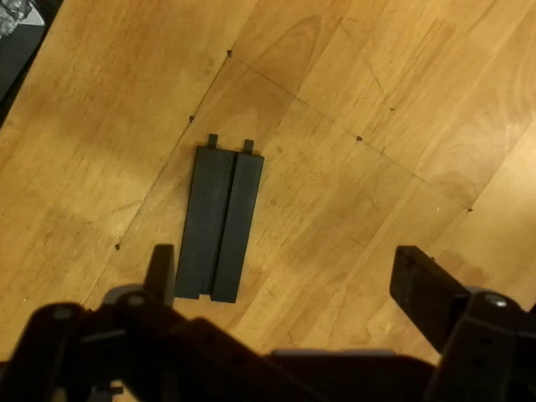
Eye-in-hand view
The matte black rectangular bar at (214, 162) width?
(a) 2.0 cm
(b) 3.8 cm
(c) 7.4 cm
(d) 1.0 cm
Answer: (b)
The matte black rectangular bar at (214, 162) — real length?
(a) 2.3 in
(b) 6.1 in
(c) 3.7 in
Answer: (b)
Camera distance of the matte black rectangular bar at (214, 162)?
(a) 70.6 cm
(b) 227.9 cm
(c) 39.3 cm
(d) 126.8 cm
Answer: (c)
